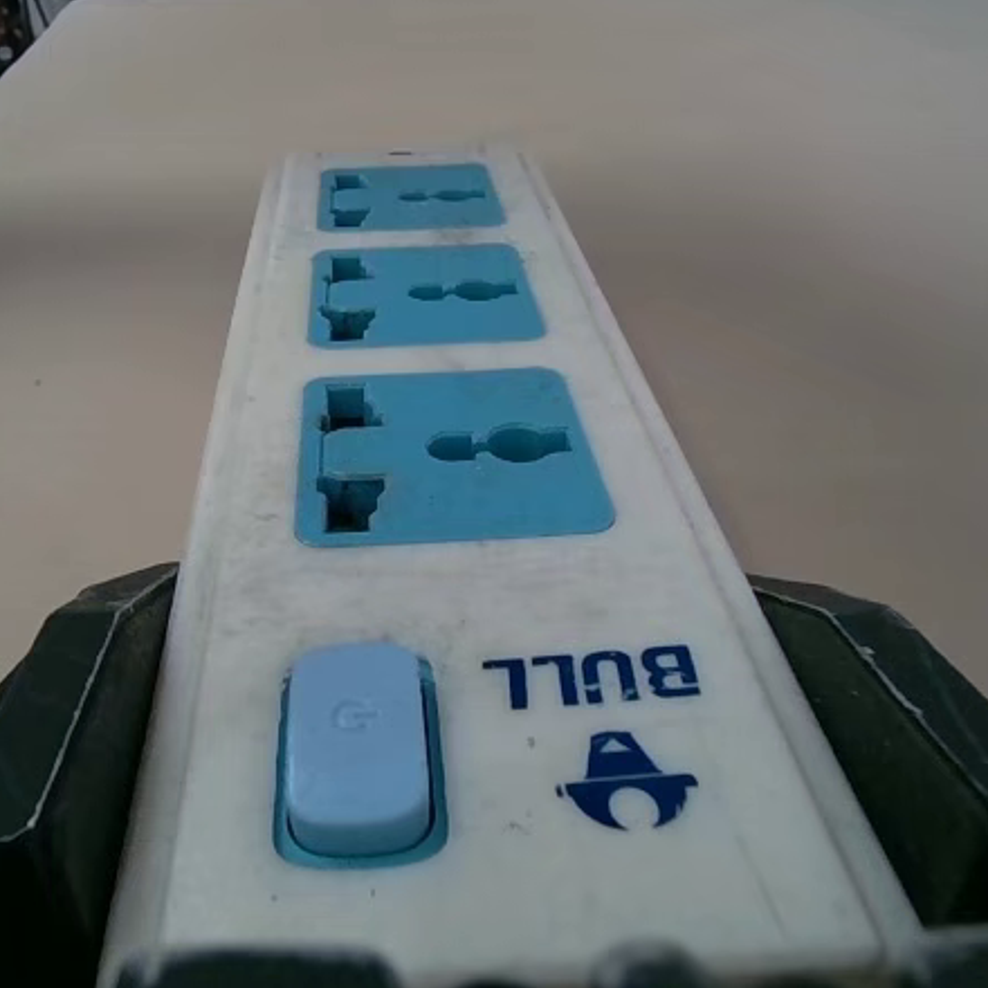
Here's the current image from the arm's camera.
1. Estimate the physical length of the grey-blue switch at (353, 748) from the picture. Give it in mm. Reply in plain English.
The overall length of the grey-blue switch at (353, 748) works out to 17 mm.
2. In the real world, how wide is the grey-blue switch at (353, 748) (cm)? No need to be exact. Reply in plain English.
The span of the grey-blue switch at (353, 748) from edge to edge is 1 cm.
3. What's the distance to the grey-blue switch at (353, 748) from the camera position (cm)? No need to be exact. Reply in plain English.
The camera sees the grey-blue switch at (353, 748) at a depth of 7 cm.
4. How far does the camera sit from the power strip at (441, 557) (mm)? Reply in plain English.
In this image, the depth of the power strip at (441, 557) is roughly 86 mm.
